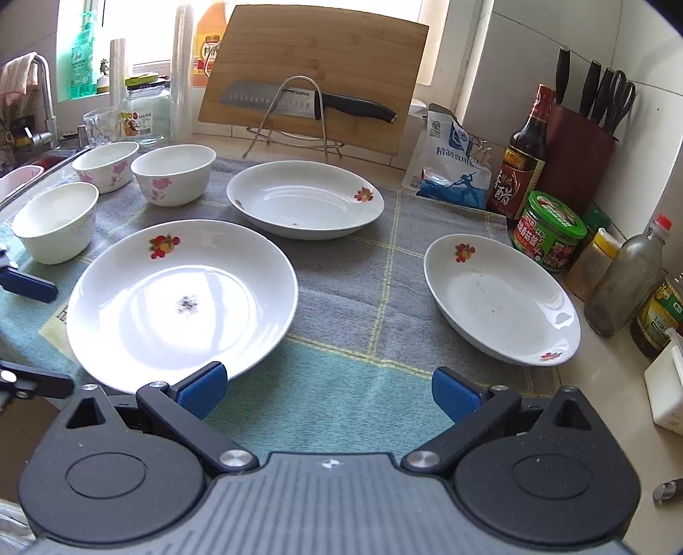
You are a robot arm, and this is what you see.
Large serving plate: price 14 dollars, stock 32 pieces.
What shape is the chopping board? The chopping board is roughly rectangular.
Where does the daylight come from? The window at the back
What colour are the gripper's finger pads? Dark blue
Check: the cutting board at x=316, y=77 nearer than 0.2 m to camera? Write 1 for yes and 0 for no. 0
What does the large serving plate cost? The large serving plate costs 14 dollars.
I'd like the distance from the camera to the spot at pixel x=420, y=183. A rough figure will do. Around 0.49 m.
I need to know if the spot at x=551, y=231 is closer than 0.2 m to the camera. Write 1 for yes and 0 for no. 0
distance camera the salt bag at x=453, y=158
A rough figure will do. It's 0.44 m away.
